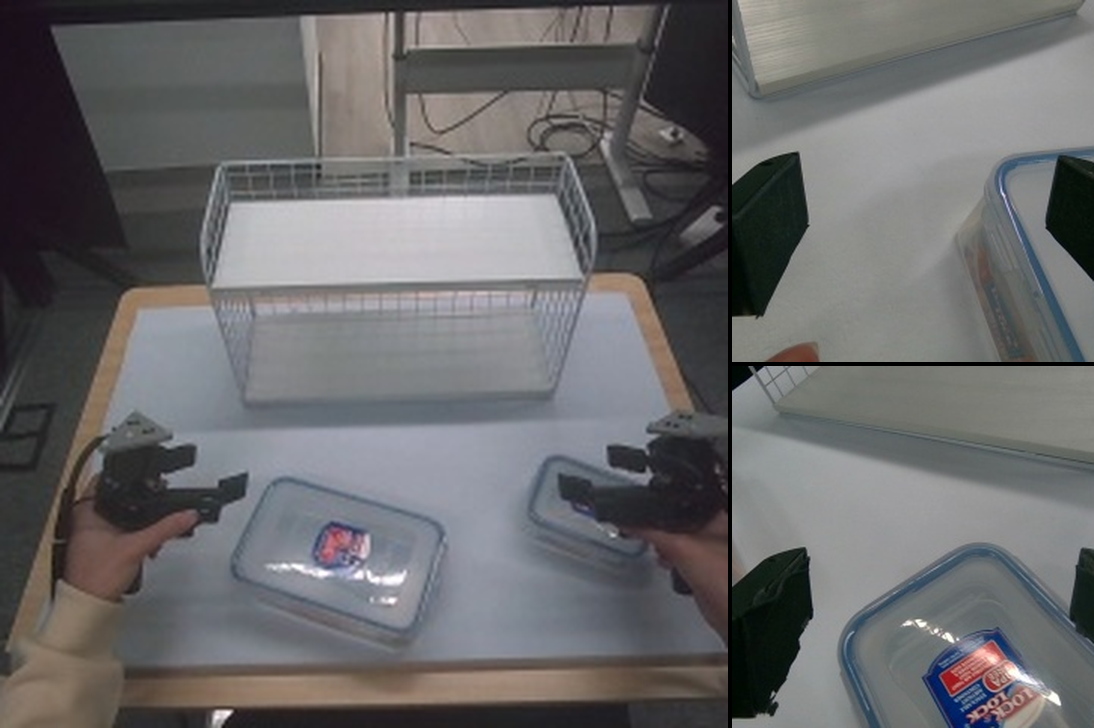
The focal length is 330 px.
Which sits in front relative to the camera, pixel (807, 266) or pixel (993, 86)?
=> pixel (807, 266)
Given pixel (963, 286) and the basket seen at (888, 38), return the one closer to the camera.
=> pixel (963, 286)
distance from camera to pixel (943, 32)? Measure in centimeters. Just the number.
=> 30
distance camera pixel (755, 116)
Measure in centimeters. Just the number.
=> 22
